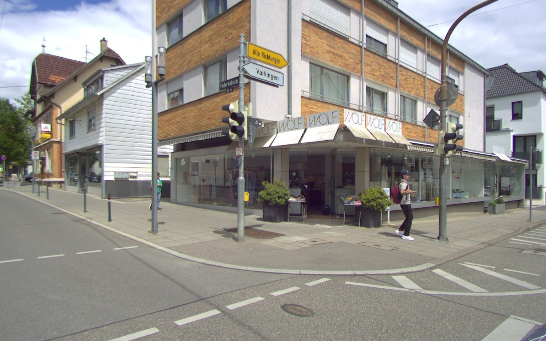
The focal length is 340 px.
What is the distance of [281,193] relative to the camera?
10.9m

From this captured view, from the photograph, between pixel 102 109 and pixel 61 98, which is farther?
pixel 61 98

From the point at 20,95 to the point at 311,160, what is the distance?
1547 inches

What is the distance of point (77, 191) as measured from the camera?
2346 centimetres

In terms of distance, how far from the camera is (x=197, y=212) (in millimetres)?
13117

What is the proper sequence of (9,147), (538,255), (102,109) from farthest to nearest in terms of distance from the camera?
(9,147)
(102,109)
(538,255)

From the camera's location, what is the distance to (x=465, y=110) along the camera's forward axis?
80.5 ft

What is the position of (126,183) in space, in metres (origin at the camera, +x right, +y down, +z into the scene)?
(-8.89, 0.75, 20.08)

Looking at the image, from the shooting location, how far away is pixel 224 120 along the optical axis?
7856mm

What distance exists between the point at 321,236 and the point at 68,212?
407 inches

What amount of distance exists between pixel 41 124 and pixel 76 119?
9.71m

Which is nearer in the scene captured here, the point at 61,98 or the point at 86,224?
the point at 86,224

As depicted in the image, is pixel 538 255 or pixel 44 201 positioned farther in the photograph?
pixel 44 201

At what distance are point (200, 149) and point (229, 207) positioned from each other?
326cm

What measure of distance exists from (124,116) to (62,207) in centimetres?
734

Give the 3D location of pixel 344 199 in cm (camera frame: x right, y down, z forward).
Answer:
(227, 89, 1106)

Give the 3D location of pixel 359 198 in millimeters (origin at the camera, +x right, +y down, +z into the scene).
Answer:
(2747, 879, 11069)

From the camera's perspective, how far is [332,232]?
30.3ft

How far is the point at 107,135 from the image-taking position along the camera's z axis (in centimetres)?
1943

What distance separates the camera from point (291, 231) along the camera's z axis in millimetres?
9269

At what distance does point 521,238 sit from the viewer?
33.8 ft

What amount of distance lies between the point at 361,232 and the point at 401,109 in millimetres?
10680

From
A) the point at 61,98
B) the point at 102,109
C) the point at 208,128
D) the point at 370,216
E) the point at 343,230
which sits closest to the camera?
the point at 343,230
